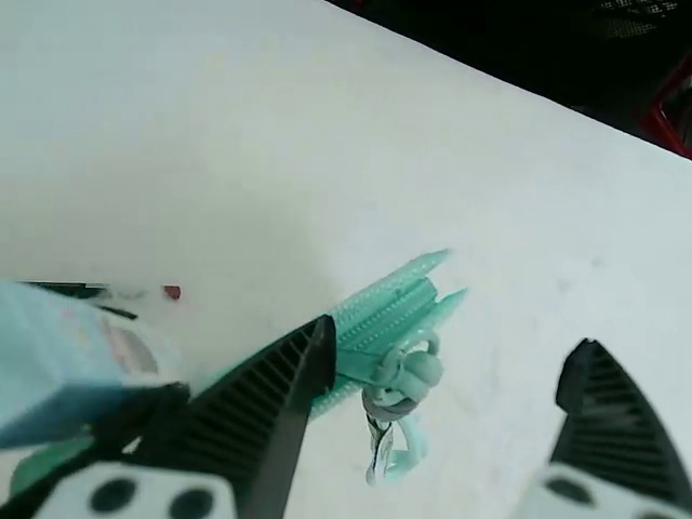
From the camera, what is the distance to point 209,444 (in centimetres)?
8.7

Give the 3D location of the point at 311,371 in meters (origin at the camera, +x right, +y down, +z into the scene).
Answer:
(-0.011, 0.028, 0.123)

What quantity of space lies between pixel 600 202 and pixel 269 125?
25.7 centimetres

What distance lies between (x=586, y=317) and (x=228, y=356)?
0.248m

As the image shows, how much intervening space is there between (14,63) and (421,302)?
376mm

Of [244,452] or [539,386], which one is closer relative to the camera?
[244,452]

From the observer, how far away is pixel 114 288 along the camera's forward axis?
1.067ft

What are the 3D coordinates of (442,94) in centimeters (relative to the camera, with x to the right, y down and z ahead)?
(6.8, -13.1, 38.8)

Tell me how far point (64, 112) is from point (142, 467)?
36.3 cm

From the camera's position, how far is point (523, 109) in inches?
15.34

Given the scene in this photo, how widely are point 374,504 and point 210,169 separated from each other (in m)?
0.252

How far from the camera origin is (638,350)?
1.119ft

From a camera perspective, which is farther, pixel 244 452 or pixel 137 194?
pixel 137 194

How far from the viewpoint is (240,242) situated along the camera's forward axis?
34.2 cm

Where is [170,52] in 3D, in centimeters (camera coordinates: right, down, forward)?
(-14.6, -16.2, 38.1)

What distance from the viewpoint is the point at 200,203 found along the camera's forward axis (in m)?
0.347

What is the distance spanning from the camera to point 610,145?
1.266 feet

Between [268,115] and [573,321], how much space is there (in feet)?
0.882

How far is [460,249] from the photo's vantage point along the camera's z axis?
0.352 meters

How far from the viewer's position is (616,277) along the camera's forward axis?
0.354m
